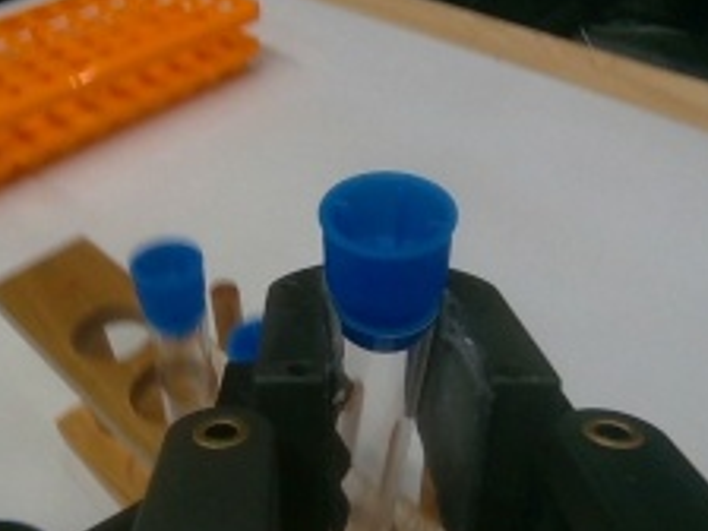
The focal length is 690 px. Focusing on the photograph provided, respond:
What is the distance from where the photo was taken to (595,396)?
27.6cm

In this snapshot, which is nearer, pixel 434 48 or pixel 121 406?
pixel 121 406

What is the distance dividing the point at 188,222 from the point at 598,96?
273mm

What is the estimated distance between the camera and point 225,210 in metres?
0.37

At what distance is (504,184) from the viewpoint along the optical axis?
0.38m

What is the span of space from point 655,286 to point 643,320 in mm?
25

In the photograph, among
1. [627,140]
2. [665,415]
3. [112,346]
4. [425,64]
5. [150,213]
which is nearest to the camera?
[112,346]

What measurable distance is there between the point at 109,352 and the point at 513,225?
229mm

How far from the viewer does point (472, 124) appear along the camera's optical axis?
1.409ft

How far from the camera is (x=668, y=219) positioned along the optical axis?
359 millimetres

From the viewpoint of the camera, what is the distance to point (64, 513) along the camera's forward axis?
23.7 centimetres

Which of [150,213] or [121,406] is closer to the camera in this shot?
[121,406]

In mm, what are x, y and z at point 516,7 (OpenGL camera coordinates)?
(382, 610, -1677)

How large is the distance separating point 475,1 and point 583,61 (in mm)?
1198

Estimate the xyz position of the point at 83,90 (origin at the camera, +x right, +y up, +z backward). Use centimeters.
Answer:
(-15.7, 10.2, -39.2)

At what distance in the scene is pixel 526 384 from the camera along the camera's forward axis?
0.07 meters

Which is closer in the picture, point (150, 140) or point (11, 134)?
point (11, 134)

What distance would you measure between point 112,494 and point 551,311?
0.20 metres

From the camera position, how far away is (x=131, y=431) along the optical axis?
0.535 feet

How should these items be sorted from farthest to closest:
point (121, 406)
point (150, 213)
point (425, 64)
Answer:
point (425, 64) → point (150, 213) → point (121, 406)

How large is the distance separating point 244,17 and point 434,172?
171mm

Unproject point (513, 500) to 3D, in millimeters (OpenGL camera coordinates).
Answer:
(18, -27, -79)

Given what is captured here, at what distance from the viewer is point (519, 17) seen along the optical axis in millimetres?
1703
